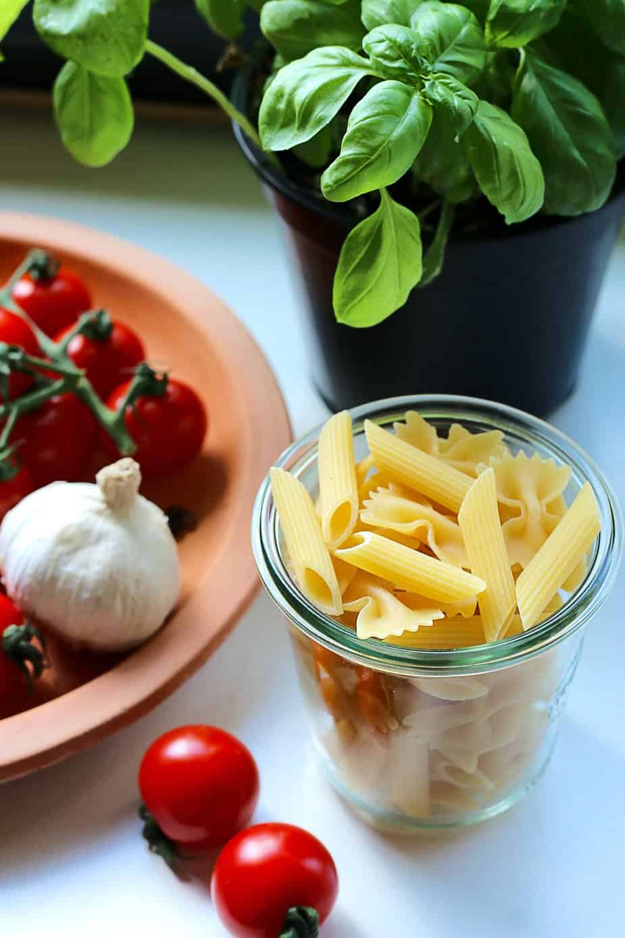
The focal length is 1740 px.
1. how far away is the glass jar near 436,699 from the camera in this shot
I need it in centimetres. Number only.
49
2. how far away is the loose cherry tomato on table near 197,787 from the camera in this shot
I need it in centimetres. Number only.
53
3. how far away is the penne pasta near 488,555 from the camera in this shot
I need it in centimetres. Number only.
49
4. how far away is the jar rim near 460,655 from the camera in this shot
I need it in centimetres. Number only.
47
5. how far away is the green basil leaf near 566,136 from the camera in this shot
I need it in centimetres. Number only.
52
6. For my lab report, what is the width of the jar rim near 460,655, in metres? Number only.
0.10
